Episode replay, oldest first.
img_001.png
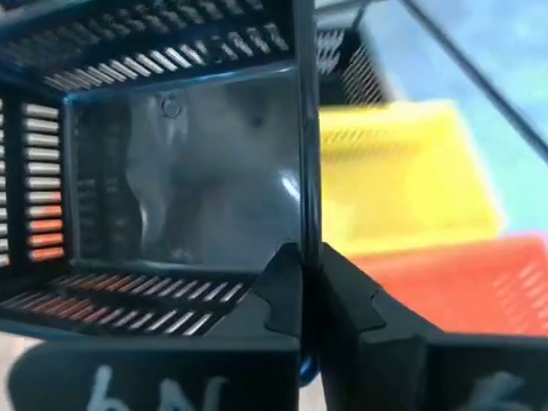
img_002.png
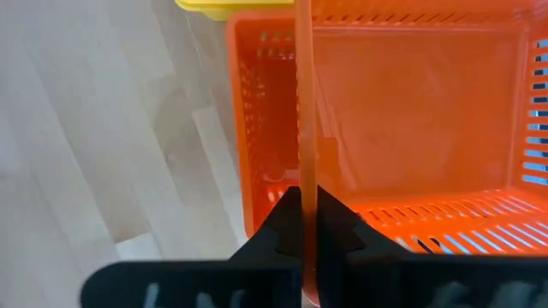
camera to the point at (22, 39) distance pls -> Measured from the camera, the point at (22, 39) is 0.292 metres away.
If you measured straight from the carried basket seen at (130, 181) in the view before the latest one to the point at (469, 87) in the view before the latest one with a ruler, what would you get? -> distance from the carried basket seen at (130, 181) in the view before the latest one to the point at (469, 87) in the view before the latest one is roughly 1.797 metres
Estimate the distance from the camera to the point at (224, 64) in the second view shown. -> The estimated depth of the point at (224, 64) in the second view shown from the camera is 0.322 metres.
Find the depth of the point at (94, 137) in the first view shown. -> The distance from the camera to the point at (94, 137) in the first view shown comes out to 0.190 metres.
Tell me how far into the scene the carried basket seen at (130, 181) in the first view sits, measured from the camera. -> Measured from the camera, the carried basket seen at (130, 181) in the first view is 0.186 metres away.
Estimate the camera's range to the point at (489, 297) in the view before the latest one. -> Along the camera's viewing axis, the point at (489, 297) in the view before the latest one is 0.306 metres out.
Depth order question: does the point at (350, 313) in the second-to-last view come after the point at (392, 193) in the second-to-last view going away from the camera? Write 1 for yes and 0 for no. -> 0
